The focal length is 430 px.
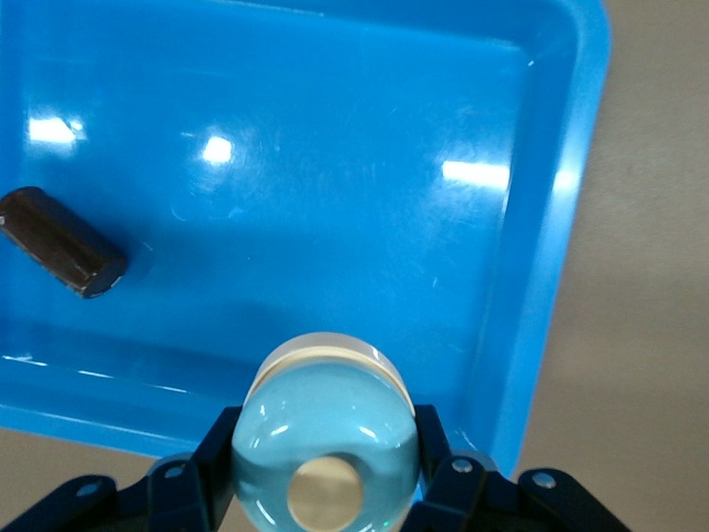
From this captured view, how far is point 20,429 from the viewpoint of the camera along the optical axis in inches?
9.18

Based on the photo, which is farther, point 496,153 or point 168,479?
point 496,153

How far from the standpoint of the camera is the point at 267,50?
0.741 feet

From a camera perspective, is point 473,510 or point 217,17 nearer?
point 473,510

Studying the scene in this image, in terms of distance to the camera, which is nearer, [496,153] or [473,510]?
[473,510]

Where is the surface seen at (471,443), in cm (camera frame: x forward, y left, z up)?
(22.9, -6.1, -9.5)

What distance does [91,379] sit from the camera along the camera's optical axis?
0.256m

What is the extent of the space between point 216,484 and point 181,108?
194 mm

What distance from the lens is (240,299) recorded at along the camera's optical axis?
244mm

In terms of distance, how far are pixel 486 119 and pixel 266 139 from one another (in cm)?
11.7

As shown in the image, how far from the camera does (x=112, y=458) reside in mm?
264

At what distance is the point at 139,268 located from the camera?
0.247m

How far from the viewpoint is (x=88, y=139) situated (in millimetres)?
239

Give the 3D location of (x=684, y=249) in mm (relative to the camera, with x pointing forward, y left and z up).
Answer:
(227, -175, 10)

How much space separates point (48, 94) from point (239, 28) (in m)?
0.115

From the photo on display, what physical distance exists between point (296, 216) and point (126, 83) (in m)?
0.118

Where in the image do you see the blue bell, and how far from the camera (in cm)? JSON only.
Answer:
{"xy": [328, 430], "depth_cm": 11.8}

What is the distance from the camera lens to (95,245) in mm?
229
